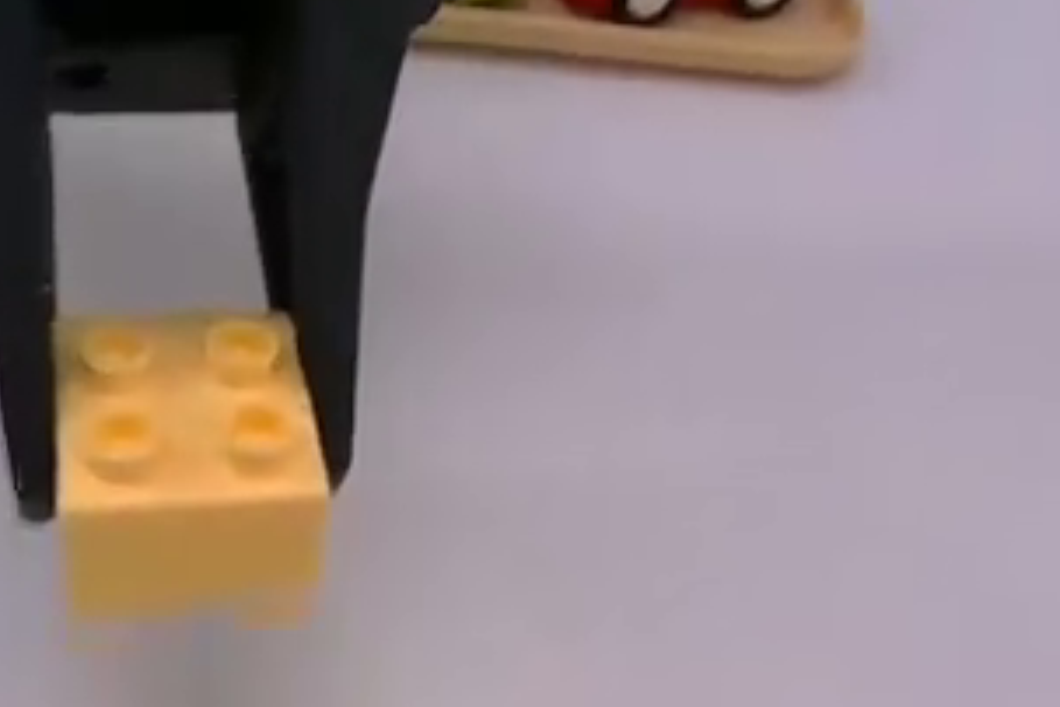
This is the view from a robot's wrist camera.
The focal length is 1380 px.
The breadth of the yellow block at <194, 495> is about 3.0 centimetres.
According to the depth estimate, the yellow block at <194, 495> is 15.9 centimetres from the camera.
